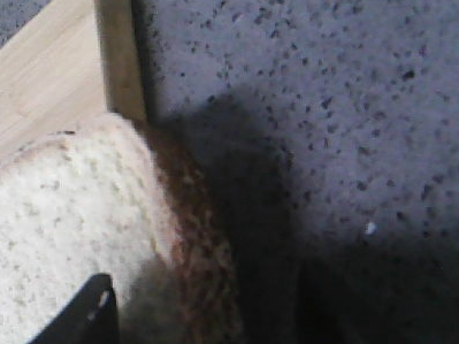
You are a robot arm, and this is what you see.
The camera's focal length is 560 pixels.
Query: Give the up/down error between the gripper's forward axis and the cutting board near (x=69, y=69), measured in the wrist camera view. [cm] Format: JSON Use signs: + is up.
Result: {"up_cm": 3.0}
Query: How far ahead of the fingertips, along the gripper's axis, is the bread near (x=109, y=199), in cm? Format: JSON
Result: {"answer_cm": 2.8}
Query: With a tolerance of 1.2 cm, is the gripper pointed at the bread near (x=109, y=199)? Format: JSON
Result: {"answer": false}
Query: Which way to the cutting board near (x=69, y=69) from the tool tip, left or right? Format: JSON
Result: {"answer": "left"}
